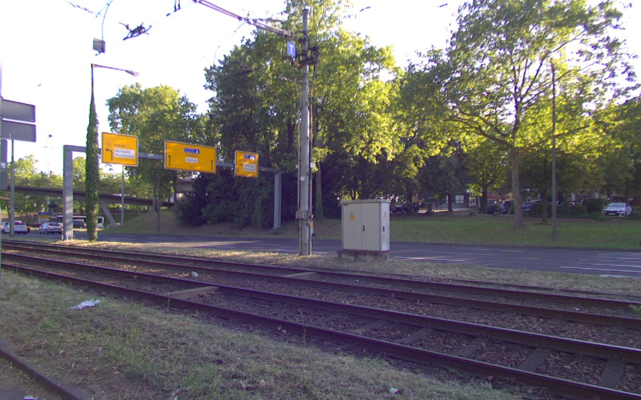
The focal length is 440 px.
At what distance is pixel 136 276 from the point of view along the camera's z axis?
35.2 ft

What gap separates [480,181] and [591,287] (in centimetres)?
6564

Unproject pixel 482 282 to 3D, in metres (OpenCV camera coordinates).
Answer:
(3.51, 1.76, 9.84)

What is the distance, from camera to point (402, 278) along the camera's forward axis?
35.4ft

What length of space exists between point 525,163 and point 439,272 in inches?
1164

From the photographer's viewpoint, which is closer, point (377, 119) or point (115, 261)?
point (115, 261)

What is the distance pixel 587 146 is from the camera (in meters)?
32.0

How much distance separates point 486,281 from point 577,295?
6.44 ft

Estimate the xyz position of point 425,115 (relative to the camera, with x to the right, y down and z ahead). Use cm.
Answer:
(742, -587, 3199)

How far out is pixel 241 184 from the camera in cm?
4695

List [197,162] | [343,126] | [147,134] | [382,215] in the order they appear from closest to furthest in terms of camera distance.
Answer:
1. [382,215]
2. [197,162]
3. [343,126]
4. [147,134]

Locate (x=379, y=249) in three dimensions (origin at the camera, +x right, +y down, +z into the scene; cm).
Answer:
(166, 135, 1259)

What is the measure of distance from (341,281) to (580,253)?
14456 mm

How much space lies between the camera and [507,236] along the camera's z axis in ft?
93.5

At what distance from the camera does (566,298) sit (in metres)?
8.24

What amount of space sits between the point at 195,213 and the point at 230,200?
4.26 metres

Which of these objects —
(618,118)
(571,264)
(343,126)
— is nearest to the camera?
(571,264)

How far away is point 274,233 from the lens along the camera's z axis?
39.2 meters

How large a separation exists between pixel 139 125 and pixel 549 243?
174 ft

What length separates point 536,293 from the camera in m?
8.51

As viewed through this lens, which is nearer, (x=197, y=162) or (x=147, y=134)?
(x=197, y=162)

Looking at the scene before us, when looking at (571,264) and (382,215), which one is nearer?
(382,215)

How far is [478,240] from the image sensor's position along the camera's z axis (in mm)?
28330
